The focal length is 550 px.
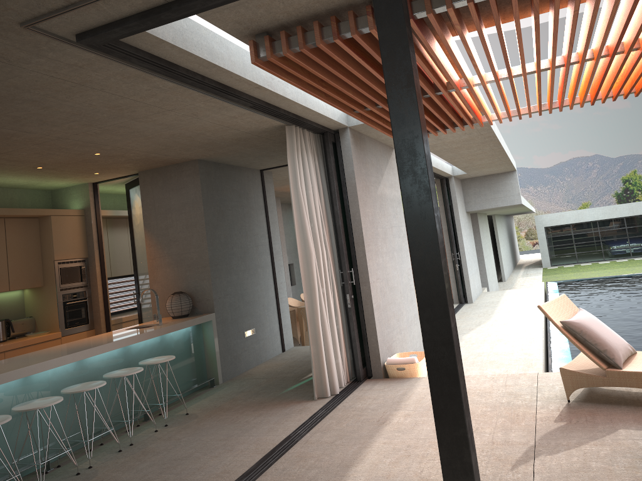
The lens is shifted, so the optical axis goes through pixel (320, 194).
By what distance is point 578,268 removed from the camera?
26.4 m

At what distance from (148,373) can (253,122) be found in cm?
303

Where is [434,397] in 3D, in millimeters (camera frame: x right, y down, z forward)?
(449, 807, 2197)

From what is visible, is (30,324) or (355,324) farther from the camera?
(30,324)

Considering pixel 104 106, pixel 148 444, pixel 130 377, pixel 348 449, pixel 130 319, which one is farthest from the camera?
pixel 130 319

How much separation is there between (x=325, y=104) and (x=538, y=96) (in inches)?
85.3

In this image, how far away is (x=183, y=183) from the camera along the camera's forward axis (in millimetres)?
7505

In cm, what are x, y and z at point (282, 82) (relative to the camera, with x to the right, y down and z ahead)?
(-35, -101, 501)

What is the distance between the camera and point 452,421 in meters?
2.17

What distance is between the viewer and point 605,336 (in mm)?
4742

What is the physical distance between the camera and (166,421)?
5.71 meters

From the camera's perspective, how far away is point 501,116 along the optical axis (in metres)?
6.58

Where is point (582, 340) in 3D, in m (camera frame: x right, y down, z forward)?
(2.22, 1.25, 4.71)

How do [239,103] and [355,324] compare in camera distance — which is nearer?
[239,103]

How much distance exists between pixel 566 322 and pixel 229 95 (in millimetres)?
3465

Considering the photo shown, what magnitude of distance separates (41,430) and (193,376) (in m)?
2.24

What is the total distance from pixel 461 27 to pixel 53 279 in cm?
647

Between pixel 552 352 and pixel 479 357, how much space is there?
100 centimetres

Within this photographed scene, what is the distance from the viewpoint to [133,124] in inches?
208

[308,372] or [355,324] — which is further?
[308,372]

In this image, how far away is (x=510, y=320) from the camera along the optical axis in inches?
426

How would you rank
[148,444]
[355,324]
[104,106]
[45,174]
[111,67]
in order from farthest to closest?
[45,174] → [355,324] → [148,444] → [104,106] → [111,67]

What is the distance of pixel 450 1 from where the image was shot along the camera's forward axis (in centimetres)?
303
